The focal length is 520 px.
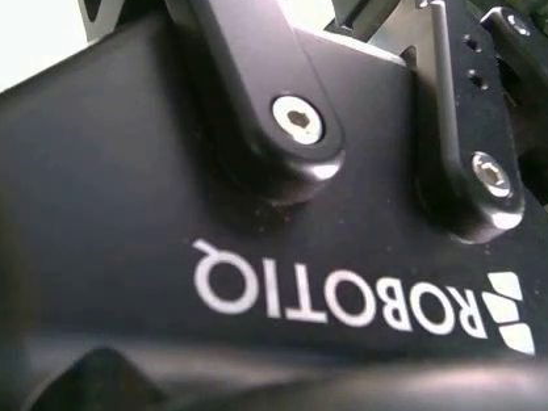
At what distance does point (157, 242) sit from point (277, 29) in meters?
0.041

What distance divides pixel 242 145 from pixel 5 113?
3.0cm

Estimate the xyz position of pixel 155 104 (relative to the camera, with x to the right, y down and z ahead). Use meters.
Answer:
(-0.017, -0.015, 0.075)

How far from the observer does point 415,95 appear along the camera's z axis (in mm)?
105

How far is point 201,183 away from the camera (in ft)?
0.233

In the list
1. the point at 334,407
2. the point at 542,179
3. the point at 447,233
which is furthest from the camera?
the point at 542,179

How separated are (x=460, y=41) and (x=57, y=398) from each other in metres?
0.101

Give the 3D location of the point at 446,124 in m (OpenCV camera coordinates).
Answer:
(0.031, -0.015, 0.093)

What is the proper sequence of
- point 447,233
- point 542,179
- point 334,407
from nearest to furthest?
point 334,407
point 447,233
point 542,179

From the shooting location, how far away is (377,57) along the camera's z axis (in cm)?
10.5

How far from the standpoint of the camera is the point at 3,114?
0.064 metres

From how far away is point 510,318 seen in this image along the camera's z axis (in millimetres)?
85

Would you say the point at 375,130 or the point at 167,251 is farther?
the point at 375,130

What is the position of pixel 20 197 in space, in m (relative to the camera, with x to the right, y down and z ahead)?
(-0.029, -0.001, 0.060)

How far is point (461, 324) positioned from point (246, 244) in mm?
36

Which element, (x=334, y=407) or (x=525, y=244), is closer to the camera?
(x=334, y=407)

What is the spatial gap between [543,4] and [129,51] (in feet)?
5.338

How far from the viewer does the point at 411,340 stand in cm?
7.3

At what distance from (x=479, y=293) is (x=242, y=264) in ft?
0.135

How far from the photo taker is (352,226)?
0.259ft

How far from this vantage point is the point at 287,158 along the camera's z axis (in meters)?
0.069

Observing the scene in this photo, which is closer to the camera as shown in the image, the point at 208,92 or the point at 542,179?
the point at 208,92

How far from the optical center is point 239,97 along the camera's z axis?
7.2cm
